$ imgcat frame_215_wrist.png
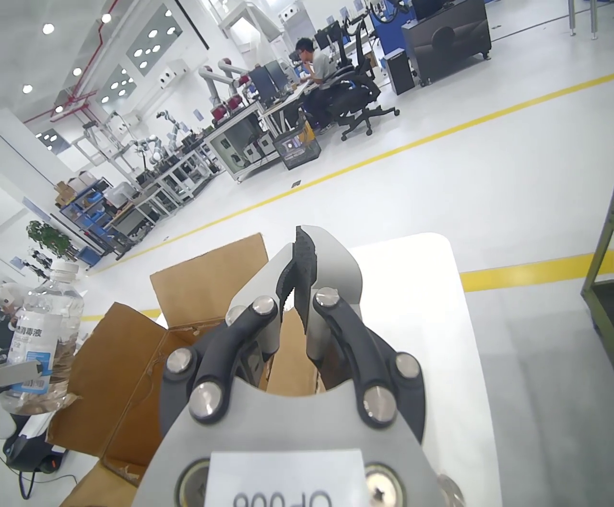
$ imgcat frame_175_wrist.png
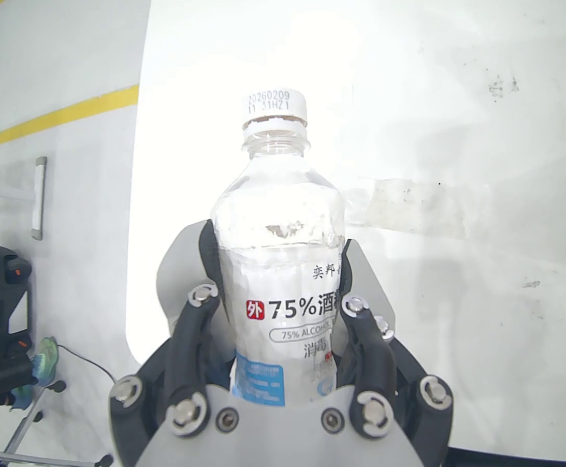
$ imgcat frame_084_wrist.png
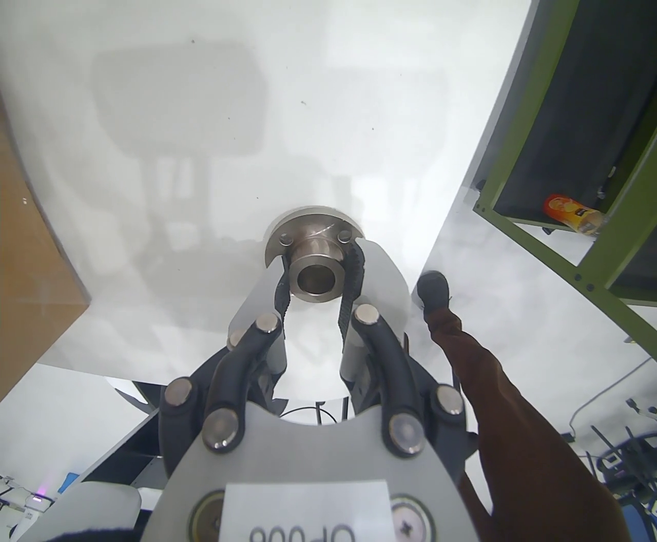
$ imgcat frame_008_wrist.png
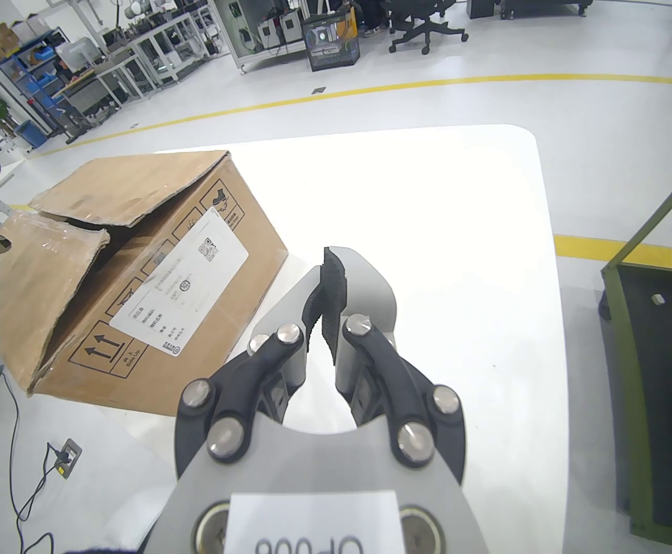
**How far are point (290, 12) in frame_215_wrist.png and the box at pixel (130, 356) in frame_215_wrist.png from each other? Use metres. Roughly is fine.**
About 6.93 m.

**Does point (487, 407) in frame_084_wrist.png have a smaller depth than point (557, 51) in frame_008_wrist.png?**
Yes.

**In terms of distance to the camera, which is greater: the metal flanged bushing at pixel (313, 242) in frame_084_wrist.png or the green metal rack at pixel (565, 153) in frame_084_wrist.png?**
The green metal rack.

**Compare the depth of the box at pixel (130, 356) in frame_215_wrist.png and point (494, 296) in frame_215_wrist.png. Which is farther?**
Point (494, 296) in frame_215_wrist.png.

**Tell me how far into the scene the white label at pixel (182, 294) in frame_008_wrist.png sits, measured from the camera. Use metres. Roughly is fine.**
About 0.23 m.

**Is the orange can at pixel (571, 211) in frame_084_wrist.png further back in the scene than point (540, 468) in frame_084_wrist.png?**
Yes.

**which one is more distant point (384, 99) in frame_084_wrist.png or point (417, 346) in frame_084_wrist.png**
Point (417, 346) in frame_084_wrist.png.

